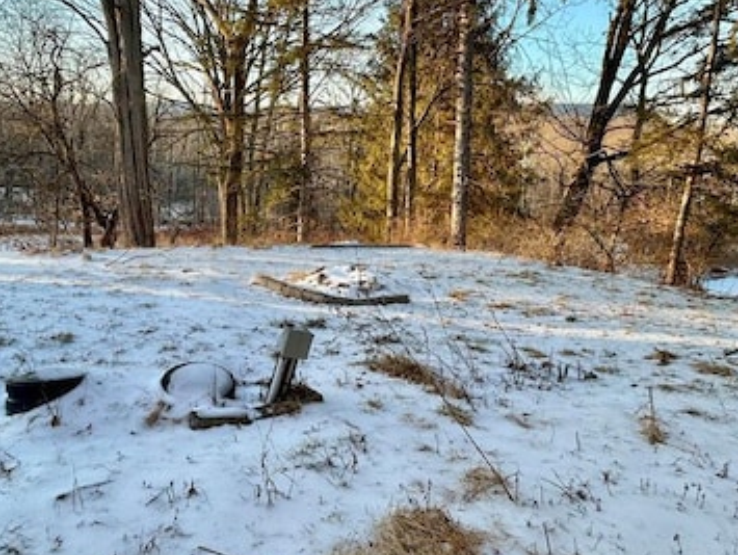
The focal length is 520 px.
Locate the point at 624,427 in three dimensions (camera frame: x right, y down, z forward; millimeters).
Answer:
(1257, 755, 3036)

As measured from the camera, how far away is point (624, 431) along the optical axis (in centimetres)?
299

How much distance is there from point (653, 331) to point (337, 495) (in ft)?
11.9

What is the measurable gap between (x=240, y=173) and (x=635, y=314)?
8.61m

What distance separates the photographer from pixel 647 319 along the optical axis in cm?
525

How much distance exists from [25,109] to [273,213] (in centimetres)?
661

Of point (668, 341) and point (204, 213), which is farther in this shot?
point (204, 213)

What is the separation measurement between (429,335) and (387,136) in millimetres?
11210

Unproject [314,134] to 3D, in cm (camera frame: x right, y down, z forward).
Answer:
(-137, -338, 1207)

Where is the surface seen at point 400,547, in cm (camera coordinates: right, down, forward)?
(8, 91, 187)

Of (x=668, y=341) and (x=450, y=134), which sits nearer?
(x=668, y=341)

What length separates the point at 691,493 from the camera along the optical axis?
2476 mm

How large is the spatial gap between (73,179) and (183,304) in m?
7.81

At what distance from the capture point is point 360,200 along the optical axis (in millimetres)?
16202

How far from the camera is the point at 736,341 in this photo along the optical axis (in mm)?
4727

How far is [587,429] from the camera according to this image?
298 centimetres

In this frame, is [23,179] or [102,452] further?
[23,179]

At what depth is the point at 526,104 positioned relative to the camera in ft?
43.4

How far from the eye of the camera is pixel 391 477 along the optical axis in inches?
92.6

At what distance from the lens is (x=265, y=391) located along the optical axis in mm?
2983

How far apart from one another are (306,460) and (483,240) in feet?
35.0

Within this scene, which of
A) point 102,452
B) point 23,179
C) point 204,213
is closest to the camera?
point 102,452

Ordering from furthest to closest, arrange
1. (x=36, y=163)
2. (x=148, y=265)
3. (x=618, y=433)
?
(x=36, y=163), (x=148, y=265), (x=618, y=433)
